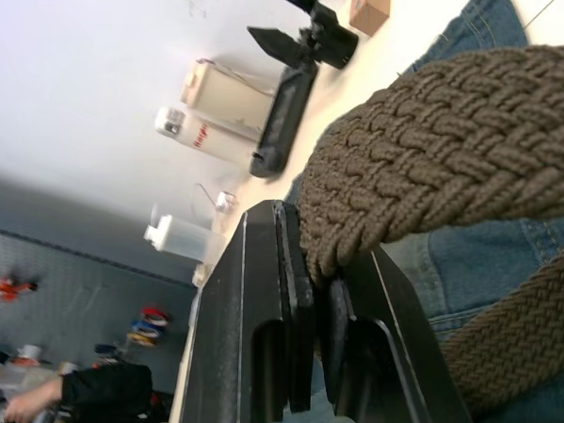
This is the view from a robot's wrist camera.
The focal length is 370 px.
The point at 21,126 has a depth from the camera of 33.0in.
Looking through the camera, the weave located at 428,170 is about 2.3in away.
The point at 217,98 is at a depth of 26.4in.
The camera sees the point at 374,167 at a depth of 2.4in.
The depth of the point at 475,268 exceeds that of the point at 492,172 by 5.5in.
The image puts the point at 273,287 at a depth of 2.4in.
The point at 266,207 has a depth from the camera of 3.1in.
